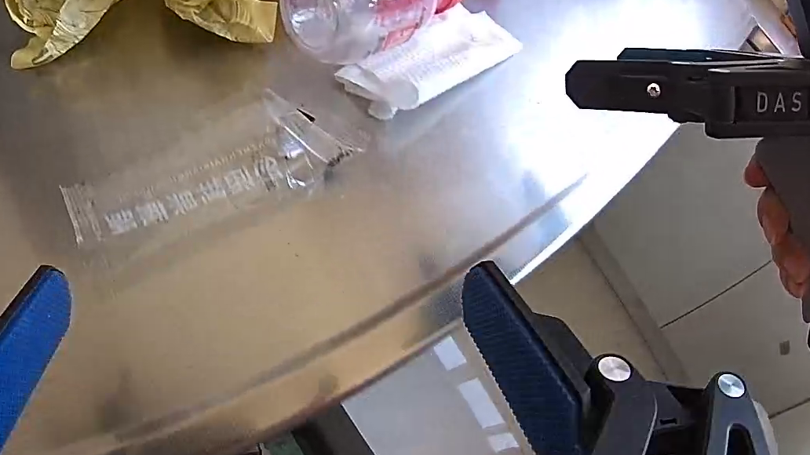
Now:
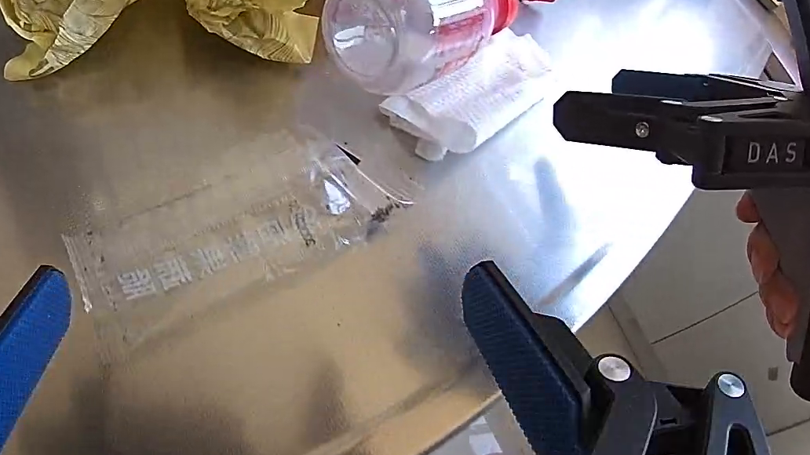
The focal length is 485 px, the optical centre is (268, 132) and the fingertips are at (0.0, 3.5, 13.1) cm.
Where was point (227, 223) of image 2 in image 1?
[198, 171]
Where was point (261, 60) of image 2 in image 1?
[230, 41]
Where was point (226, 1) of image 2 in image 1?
out of view
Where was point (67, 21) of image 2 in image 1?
[63, 16]
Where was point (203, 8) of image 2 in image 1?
out of view
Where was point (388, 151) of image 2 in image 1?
[348, 115]
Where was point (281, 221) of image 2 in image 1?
[245, 169]
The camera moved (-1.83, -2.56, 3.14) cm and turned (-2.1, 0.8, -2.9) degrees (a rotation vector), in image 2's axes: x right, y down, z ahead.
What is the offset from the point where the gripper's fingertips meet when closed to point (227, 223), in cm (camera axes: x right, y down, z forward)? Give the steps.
Match in image 1: (198, 171)
Lens distortion: small
Without the rotation = (198, 171) rotated by (2.1, -0.8, 2.9) degrees = (190, 149)
Shift in y = 149 - 223 = -74 px
Pixels from centre = 149 - 132 = 17 px
Depth = (focal length * move down - pixels from centre * move ahead) / shift = (485 * (-2.56) - 17 * 3.14) / (-74) = (-1241.6 - 53.38) / (-74) = -1294.98 / (-74) = 17.5 cm
Right of the camera = (x - centre x) * depth / focal length = (227 - 268) * 17.5 / 485 = -1.5 cm
Down from the camera = (y - centre y) * depth / focal length = (223 - 132) * 17.5 / 485 = 3.3 cm
From the fingertips = (right, down, depth) - fingertips = (-1.5, 3.3, 17.5) - (0.0, 3.5, 13.1) = (-1.5, -0.2, 4.4) cm
Between the fingers? no
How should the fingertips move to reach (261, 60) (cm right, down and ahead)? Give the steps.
Match in image 1: (230, 41)
Lens distortion: small
Without the rotation = (230, 41) rotated by (2.1, -0.8, 2.9) degrees = (228, 20)
Shift in y = 20 - 60 = -40 px
Pixels from centre = 20 - 132 = -112 px
Depth = (focal length * move down - pixels from centre * move ahead) / shift = (485 * (-2.56) - (-112) * 3.14) / (-40) = (-1241.6 - (-351.68)) / (-40) = -889.92 / (-40) = 22.2 cm
Right of the camera = (x - centre x) * depth / focal length = (261 - 268) * 22.2 / 485 = -0.3 cm
Down from the camera = (y - centre y) * depth / focal length = (60 - 132) * 22.2 / 485 = -3.3 cm
From the fingertips = (right, down, depth) - fingertips = (-0.3, -3.3, 22.2) - (0.0, 3.5, 13.1) = (-0.3, -6.8, 9.1) cm
Between the fingers? no
